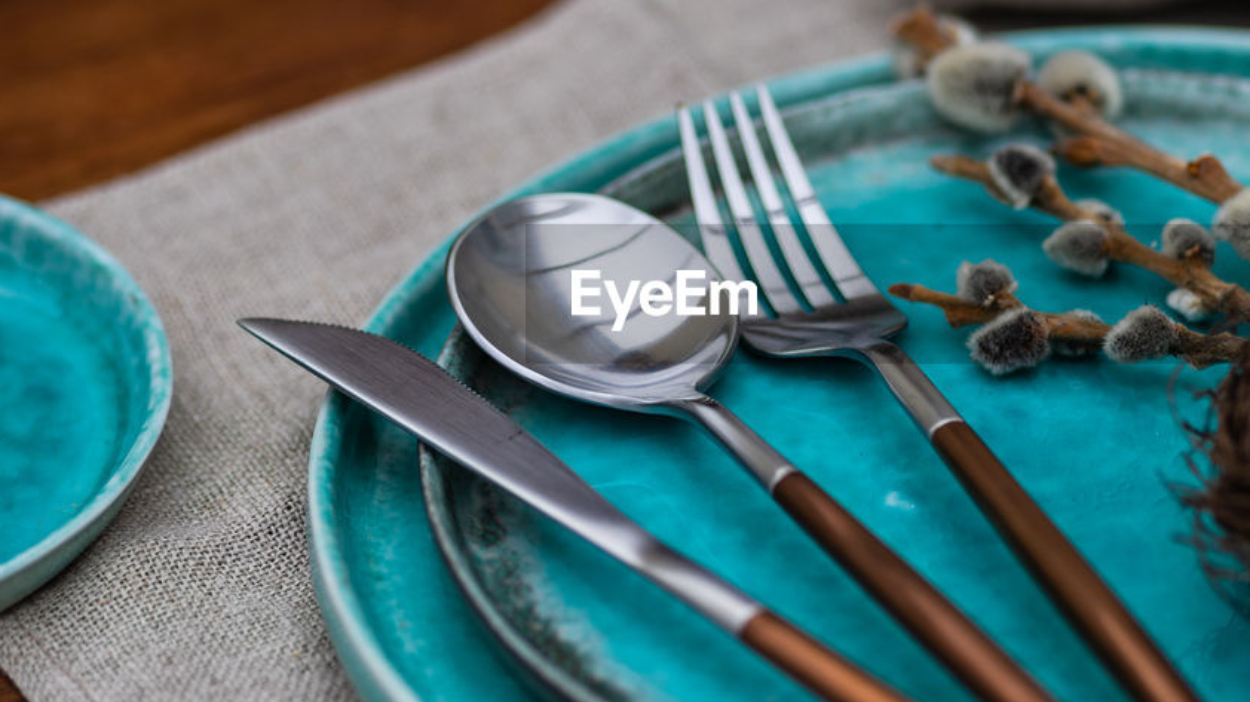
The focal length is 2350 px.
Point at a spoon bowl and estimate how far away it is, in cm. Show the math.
Pixel: (588, 299)
Edge pixels: (456, 247), (729, 356)
Size in the image = sqrt((729 - 456)^2 + (356 - 247)^2) = 294 px
True size ≈ 5.2 cm
Depth = focal length * true size / size in the image = 2350 * 5.2 / 294 = 41.6 cm
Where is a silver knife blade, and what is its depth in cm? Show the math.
Pixel: (492, 450)
Edge pixels: (241, 321), (750, 616)
Size in the image = sqrt((750 - 241)^2 + (616 - 321)^2) = 588 px
True size ≈ 9.6 cm
Depth = focal length * true size / size in the image = 2350 * 9.6 / 588 = 38.4 cm
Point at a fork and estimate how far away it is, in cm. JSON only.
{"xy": [982, 474], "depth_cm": 37.1}
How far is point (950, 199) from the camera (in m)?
0.459
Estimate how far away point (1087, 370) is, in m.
0.413
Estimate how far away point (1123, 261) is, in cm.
43.3
